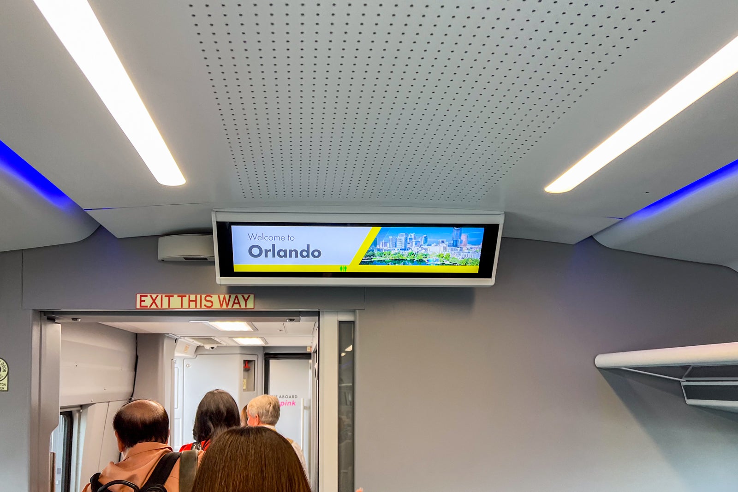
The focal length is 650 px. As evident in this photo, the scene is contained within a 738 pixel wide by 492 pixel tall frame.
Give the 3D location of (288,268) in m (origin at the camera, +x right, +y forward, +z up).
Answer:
(-0.47, 3.81, -0.13)

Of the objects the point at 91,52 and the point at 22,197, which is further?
the point at 22,197

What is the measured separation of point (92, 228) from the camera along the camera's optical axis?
4.06m

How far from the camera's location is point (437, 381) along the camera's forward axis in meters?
4.16

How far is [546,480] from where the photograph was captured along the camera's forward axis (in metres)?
4.09

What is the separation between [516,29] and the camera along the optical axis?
181cm

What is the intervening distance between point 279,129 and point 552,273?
99.8 inches

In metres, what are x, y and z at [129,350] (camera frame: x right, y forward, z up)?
(-2.80, 7.56, -1.22)

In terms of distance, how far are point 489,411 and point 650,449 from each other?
1093mm

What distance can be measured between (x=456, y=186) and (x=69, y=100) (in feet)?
6.01

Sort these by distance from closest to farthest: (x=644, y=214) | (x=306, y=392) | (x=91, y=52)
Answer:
(x=91, y=52) < (x=644, y=214) < (x=306, y=392)

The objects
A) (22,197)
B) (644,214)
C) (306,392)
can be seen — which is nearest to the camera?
(22,197)

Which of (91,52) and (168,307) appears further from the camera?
(168,307)

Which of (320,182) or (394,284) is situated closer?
(320,182)

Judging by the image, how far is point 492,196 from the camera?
347 cm

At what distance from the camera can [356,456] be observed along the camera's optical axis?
4.01 m

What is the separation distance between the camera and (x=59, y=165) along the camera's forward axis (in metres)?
2.83

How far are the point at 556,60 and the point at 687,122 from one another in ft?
2.69

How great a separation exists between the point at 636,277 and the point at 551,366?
874 mm

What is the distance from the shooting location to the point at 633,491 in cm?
415

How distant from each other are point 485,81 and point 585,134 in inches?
26.4

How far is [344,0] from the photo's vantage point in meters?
1.67

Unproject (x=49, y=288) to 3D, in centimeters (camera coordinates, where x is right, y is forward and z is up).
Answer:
(-199, 404, -26)
